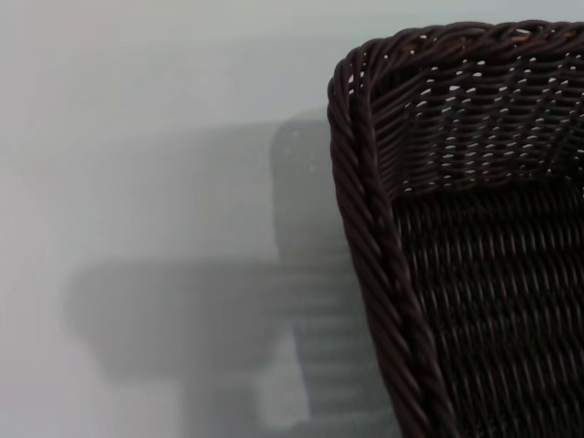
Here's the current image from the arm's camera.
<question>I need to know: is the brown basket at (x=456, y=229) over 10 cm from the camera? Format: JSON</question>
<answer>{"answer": true}</answer>
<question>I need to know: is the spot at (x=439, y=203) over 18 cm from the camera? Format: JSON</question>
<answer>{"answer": true}</answer>
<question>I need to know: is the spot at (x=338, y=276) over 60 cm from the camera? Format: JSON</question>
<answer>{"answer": false}</answer>
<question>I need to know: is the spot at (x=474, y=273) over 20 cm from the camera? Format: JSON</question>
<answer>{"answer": true}</answer>
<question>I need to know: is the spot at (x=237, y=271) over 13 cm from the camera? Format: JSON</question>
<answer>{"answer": true}</answer>
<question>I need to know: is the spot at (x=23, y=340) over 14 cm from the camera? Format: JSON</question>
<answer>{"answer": true}</answer>
